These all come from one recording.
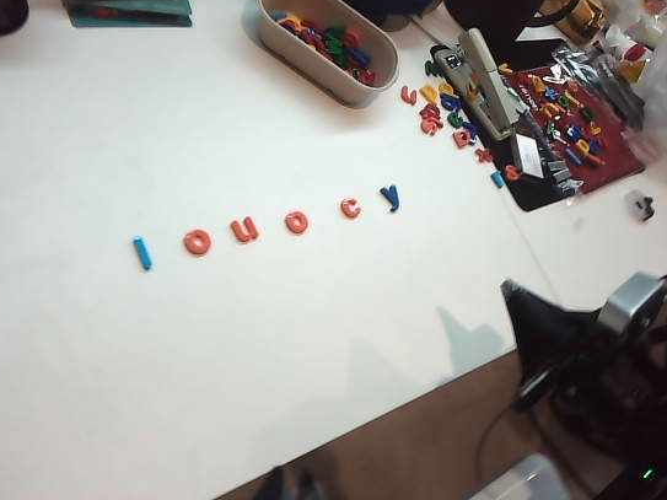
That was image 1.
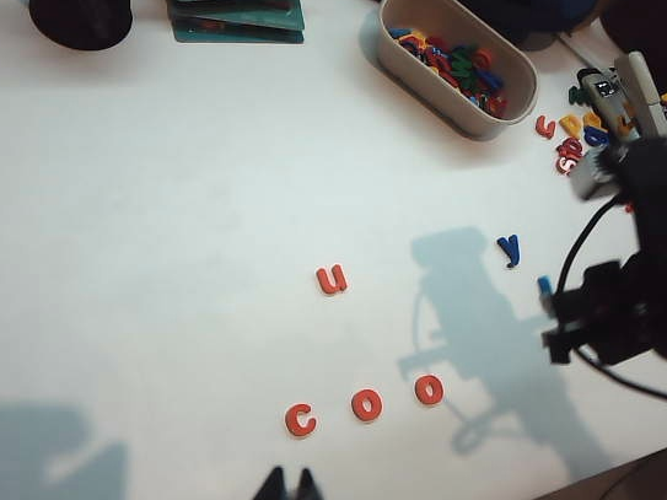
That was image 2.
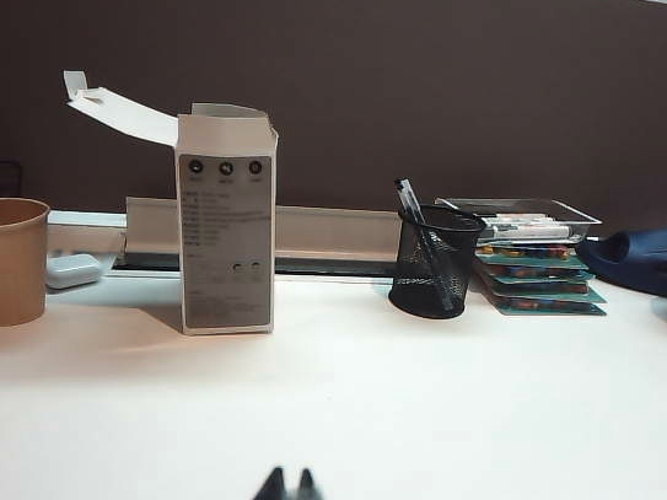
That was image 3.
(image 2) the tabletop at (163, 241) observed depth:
456 mm
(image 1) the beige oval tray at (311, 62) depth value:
673 mm
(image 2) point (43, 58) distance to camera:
486 mm
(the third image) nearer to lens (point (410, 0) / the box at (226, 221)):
the box at (226, 221)
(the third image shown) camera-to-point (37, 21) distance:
624 mm
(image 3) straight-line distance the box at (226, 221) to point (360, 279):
232 mm
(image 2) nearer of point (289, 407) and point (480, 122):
point (289, 407)
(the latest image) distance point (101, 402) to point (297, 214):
382 mm
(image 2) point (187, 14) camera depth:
539 mm
